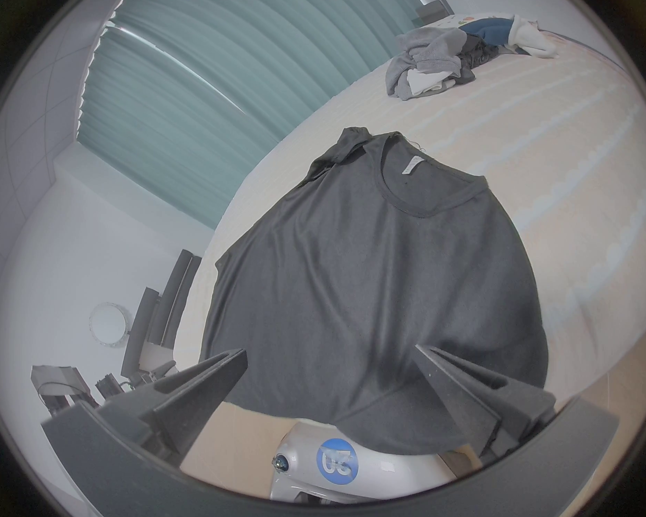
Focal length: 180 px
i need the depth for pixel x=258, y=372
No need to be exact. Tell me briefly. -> The range from the camera to pixel x=258, y=372 is 22 centimetres.
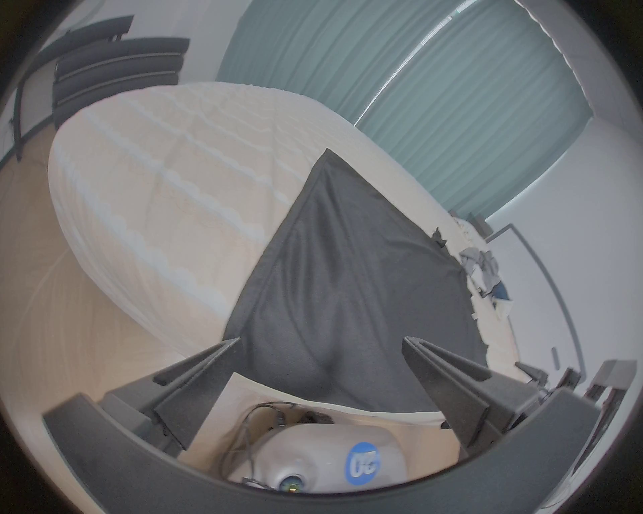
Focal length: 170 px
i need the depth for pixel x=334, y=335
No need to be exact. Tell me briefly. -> The range from the camera to pixel x=334, y=335 is 16 centimetres.
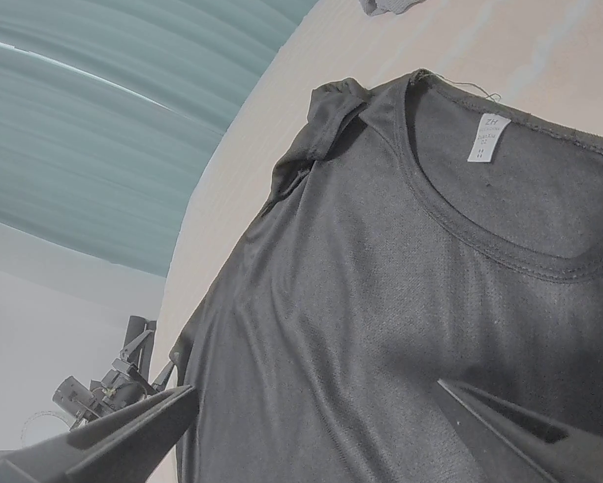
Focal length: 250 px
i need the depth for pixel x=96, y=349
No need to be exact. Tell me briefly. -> The range from the camera to pixel x=96, y=349 is 170 centimetres.
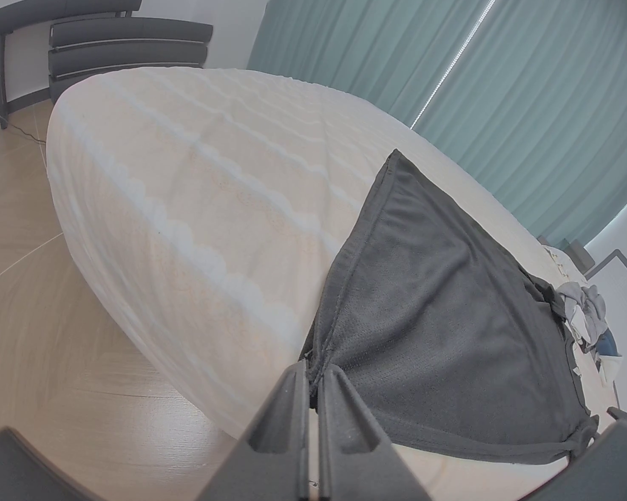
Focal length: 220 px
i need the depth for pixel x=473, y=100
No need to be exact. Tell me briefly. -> The range from the camera to pixel x=473, y=100 is 111 centimetres.
